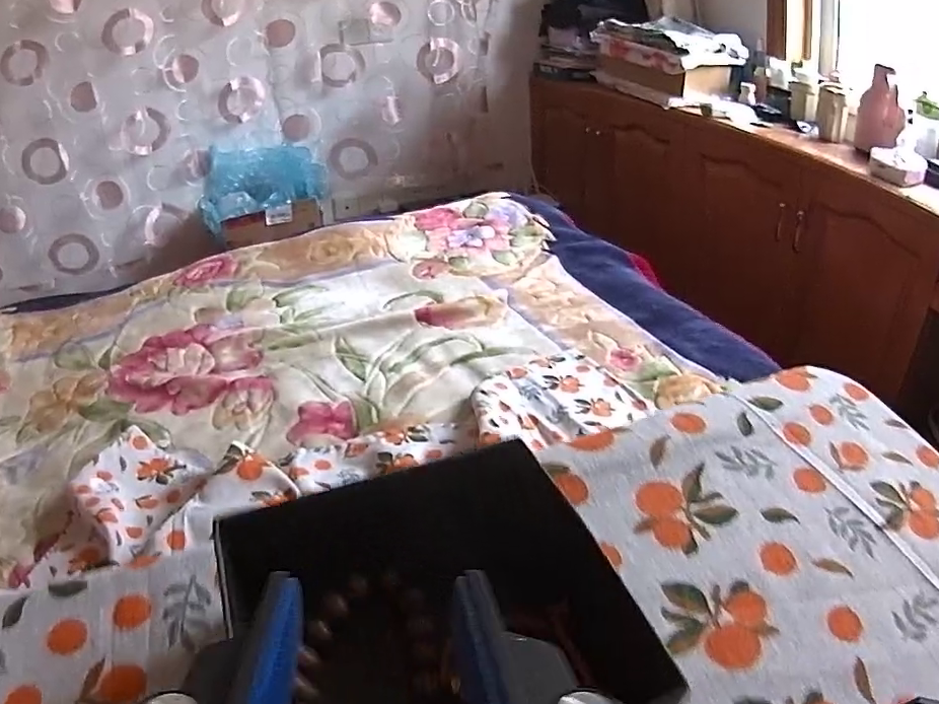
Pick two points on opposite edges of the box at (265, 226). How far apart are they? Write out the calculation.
True span ≈ 29.0 cm
Edge pixels: (223, 238), (320, 211)
Span in the image = √((320 − 223)² + (238 − 211)²) = 101 px
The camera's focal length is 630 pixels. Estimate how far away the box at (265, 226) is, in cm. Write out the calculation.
Distance from the camera = focal length × true span / span in the image = 630 × 29.0 / 101 = 180.9 cm
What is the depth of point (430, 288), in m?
1.108
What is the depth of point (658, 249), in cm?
161.5
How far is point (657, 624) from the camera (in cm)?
23.7
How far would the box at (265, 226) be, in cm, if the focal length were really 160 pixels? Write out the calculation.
Distance from the camera = focal length × true span / span in the image = 160 × 29.0 / 101 = 45.9 cm
